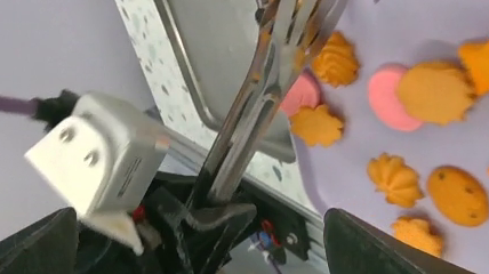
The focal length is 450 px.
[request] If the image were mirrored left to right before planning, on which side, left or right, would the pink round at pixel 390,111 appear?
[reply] left
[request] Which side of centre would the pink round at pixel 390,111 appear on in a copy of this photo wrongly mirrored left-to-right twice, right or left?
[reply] right
